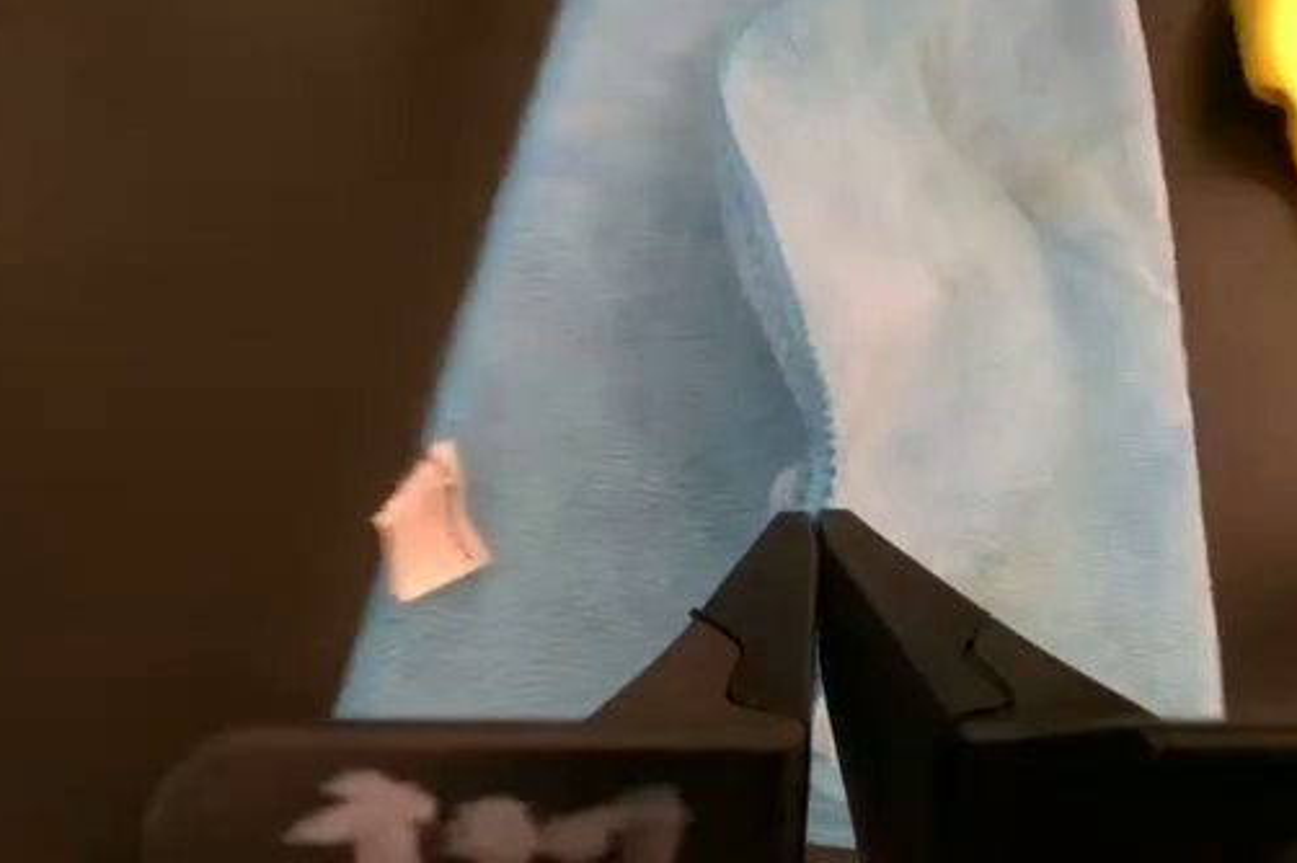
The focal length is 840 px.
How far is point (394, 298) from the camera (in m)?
0.188
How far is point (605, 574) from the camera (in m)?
0.179
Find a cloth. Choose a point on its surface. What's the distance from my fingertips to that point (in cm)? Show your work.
Where the fingertips would meet: pixel (809, 544), depth ≈ 10.9 cm
Cloth: pixel (825, 306), depth ≈ 18.5 cm
Forward = object depth - fingertip depth = 18.5 - 10.9 = 7.6 cm
Right of the fingertips ≈ 1.1 cm
Down from the fingertips ≈ -3.9 cm
Distance = √(forward² + right² + down²) = √(7.6² + 1.1² + (-3.9)²) = 8.6 cm
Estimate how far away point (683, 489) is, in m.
0.189
